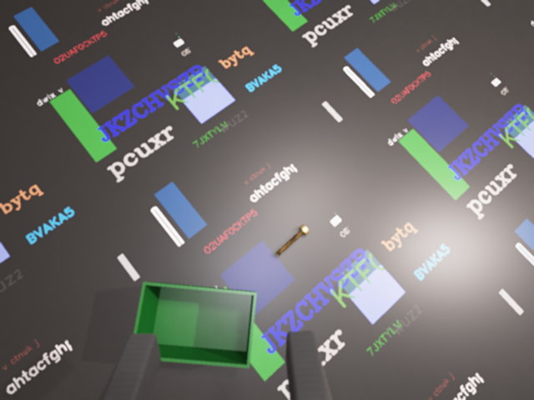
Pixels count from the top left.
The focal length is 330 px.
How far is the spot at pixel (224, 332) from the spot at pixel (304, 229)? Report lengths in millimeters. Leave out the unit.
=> 89
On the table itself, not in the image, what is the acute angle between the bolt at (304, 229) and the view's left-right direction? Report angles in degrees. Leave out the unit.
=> 42
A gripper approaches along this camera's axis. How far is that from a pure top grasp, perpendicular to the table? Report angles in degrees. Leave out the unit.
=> 15
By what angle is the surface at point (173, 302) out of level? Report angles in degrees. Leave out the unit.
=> 0
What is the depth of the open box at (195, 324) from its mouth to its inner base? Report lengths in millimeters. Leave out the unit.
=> 39
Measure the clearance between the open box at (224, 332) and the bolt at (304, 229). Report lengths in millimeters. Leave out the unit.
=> 29
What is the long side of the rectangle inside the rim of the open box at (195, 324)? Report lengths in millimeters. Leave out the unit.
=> 62
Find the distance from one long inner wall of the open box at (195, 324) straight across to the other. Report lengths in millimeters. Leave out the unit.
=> 37
